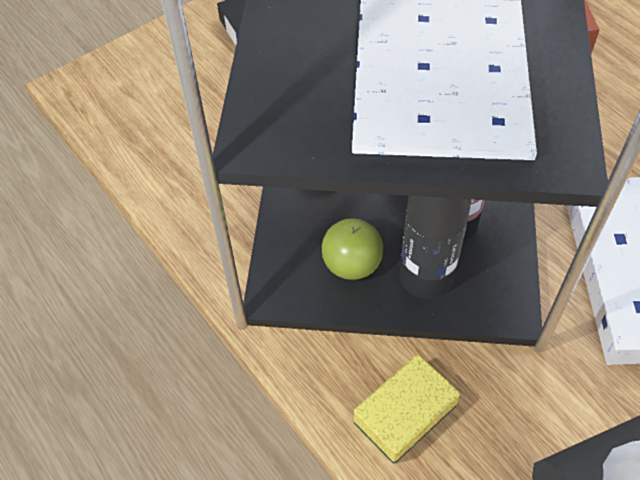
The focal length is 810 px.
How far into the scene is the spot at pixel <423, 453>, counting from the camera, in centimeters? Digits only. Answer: 79.3
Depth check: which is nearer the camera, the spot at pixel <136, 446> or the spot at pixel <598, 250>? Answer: spot at pixel <598, 250>
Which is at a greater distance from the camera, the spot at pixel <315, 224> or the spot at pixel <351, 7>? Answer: spot at pixel <315, 224>
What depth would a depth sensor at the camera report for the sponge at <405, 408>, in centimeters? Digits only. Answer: 78.4
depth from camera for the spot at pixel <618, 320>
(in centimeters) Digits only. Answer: 82.9
